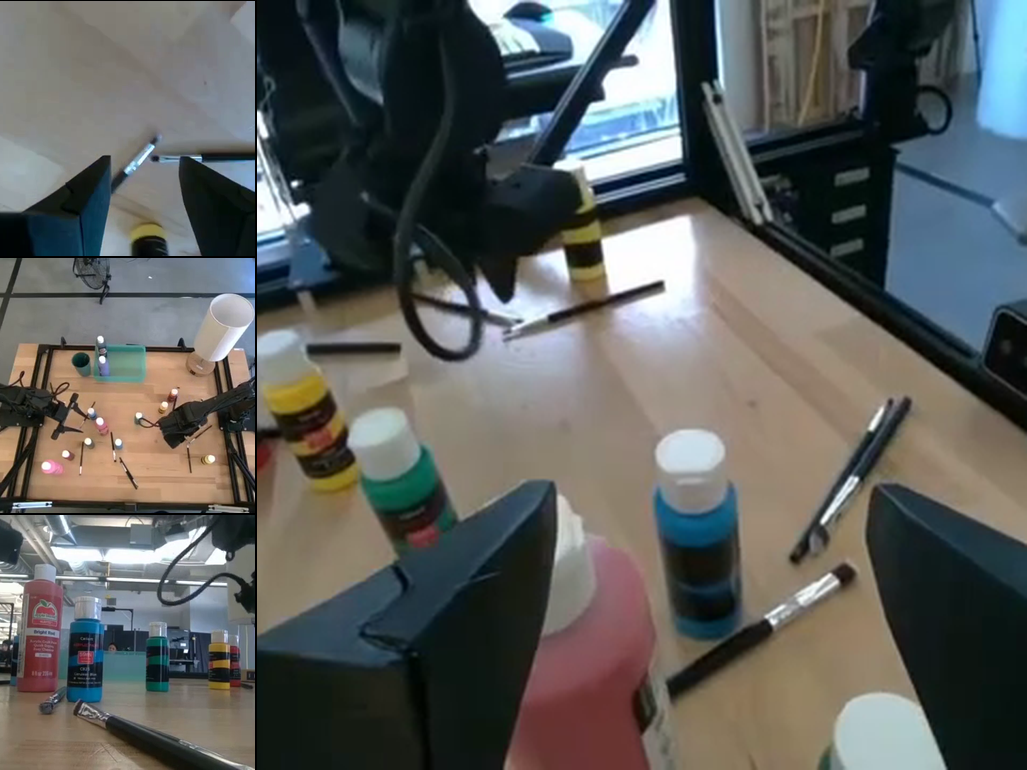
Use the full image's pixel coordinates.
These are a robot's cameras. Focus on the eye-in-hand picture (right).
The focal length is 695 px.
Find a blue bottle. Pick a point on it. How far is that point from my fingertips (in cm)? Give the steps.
Where the fingertips would meet: at (710, 513), depth ≈ 11.0 cm
Blue bottle: at (696, 533), depth ≈ 27.3 cm
Forward = object depth - fingertip depth = 27.3 - 11.0 = 16.3 cm
Right of the fingertips ≈ 1.0 cm
Down from the fingertips ≈ 3.7 cm
Distance = sqrt(forward^2 + right^2 + down^2) = sqrt(16.3^2 + 1.0^2 + 3.7^2) = 16.7 cm
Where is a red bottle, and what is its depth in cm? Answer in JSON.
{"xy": [596, 630], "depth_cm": 15.8}
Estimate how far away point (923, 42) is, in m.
0.737
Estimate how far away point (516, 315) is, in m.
0.578
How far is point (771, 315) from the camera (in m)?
0.530
